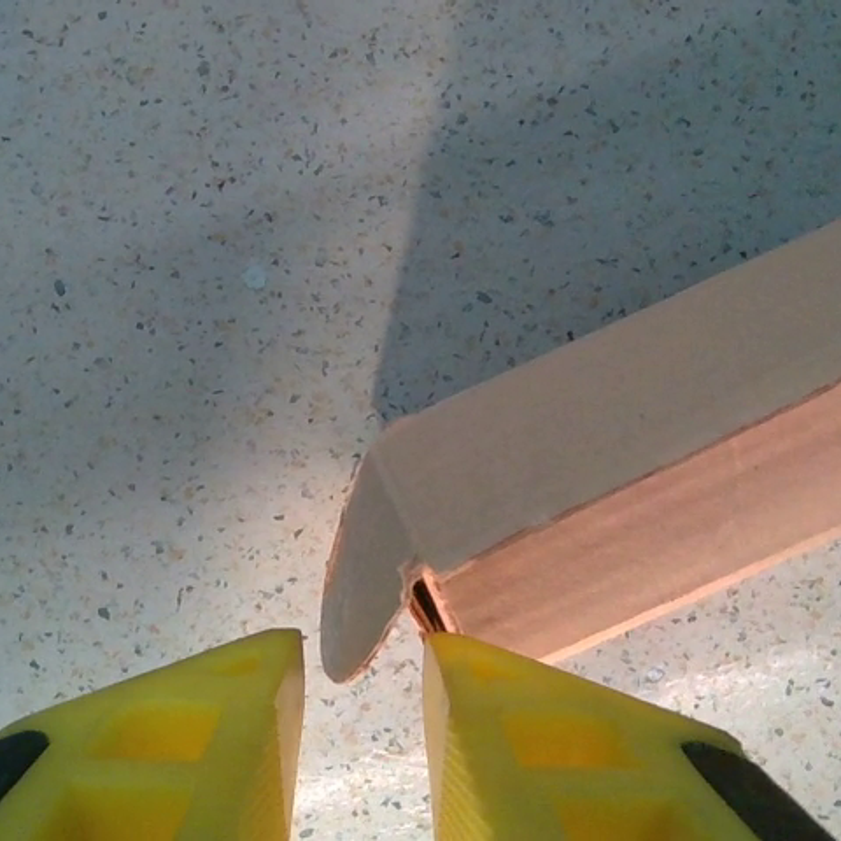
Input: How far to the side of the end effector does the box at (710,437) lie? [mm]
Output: 51 mm right
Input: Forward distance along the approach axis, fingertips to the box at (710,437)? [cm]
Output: 2.1 cm
